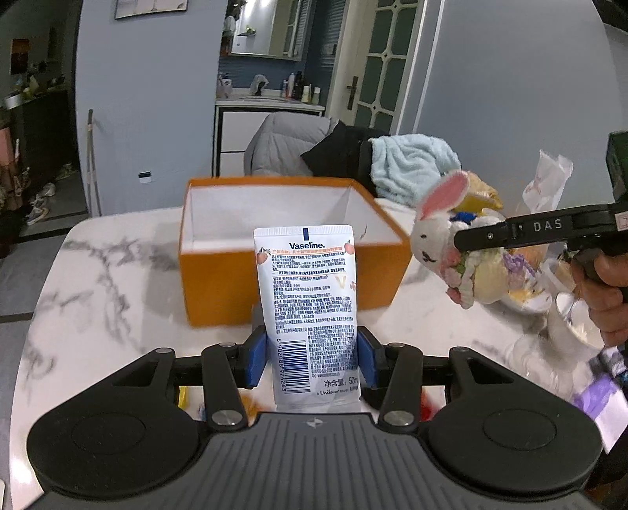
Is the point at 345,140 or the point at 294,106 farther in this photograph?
the point at 294,106

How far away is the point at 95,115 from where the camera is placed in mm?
1215

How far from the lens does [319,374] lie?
0.443ft

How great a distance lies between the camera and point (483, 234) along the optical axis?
0.649 feet

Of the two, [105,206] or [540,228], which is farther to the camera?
[105,206]

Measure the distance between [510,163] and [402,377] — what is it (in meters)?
1.040

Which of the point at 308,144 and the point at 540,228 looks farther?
the point at 308,144

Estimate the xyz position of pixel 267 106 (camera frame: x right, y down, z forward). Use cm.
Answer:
(-31.6, -105.3, 176.1)

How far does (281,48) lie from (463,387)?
2623mm

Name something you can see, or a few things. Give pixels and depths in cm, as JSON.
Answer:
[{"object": "pale blue towel", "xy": [412, 172], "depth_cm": 77.3}, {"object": "orange box", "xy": [219, 288], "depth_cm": 31.6}, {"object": "bunny", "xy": [432, 239], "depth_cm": 25.6}, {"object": "marble counter", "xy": [98, 282], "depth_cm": 36.8}]

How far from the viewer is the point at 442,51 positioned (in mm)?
939

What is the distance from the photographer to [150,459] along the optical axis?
0.136ft

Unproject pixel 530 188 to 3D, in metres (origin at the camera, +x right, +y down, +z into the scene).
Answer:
(0.531, -0.181, 0.557)

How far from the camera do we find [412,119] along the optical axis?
3.983 ft

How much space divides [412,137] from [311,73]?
1669 millimetres

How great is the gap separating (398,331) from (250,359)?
1.099ft

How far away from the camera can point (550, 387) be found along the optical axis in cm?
32.5

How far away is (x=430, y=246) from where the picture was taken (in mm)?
259
